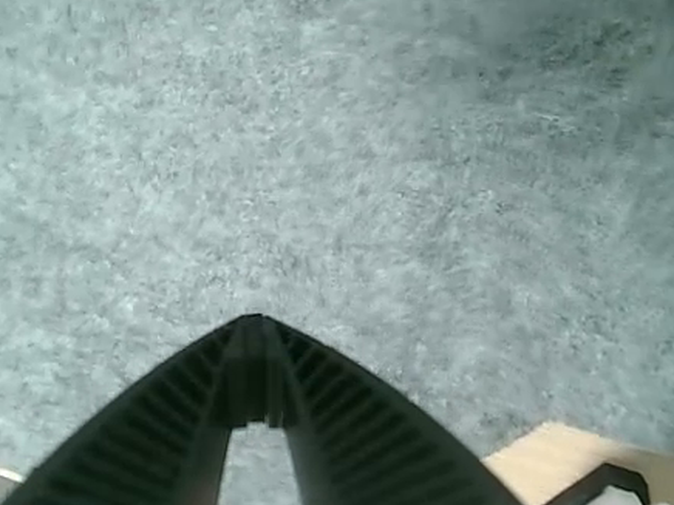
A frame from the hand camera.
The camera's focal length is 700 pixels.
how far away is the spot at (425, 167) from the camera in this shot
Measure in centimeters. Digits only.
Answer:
22.6
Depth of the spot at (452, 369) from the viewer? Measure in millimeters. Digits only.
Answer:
246
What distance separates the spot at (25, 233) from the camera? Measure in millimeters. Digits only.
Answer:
247
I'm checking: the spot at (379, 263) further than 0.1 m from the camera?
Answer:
yep
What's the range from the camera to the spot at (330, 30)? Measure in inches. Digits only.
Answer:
8.6
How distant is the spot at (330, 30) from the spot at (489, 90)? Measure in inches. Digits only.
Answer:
2.1
